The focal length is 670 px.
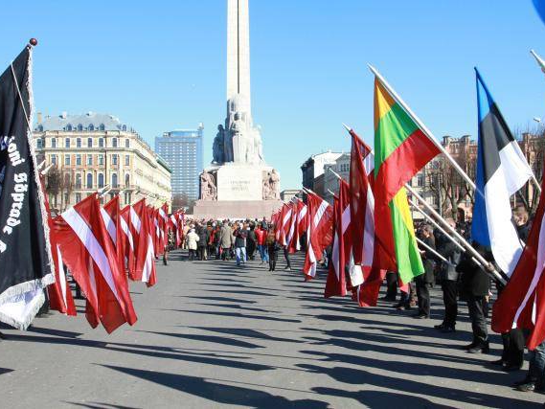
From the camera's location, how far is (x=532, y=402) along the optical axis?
647cm

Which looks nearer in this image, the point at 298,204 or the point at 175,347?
the point at 175,347

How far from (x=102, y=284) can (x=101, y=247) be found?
0.54 metres

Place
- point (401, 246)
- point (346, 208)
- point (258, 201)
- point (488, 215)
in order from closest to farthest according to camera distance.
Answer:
point (488, 215), point (401, 246), point (346, 208), point (258, 201)

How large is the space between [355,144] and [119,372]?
4.40 metres

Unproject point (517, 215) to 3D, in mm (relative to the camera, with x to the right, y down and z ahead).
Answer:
(3321, 156, 9044)

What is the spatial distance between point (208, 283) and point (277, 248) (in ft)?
19.9

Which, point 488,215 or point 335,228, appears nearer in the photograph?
point 488,215

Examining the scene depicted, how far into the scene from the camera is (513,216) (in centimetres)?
793

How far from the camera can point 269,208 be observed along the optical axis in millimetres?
48188

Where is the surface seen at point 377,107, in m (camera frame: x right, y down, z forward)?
(1.20, -1.10, 7.56)

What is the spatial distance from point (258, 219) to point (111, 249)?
35.3m

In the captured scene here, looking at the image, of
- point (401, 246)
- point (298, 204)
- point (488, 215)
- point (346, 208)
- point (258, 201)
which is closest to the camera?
point (488, 215)

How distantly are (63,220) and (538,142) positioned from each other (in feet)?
113

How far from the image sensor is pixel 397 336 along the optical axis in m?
10.3

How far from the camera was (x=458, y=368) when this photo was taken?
8005 millimetres

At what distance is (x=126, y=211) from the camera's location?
16353 mm

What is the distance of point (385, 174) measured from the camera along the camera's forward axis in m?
7.25

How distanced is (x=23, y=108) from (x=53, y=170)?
70.7 meters

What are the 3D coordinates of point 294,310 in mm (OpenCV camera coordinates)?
(445, 2147, 13435)

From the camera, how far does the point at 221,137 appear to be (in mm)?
51023

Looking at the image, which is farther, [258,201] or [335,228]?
[258,201]

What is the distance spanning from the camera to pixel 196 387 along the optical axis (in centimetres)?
693
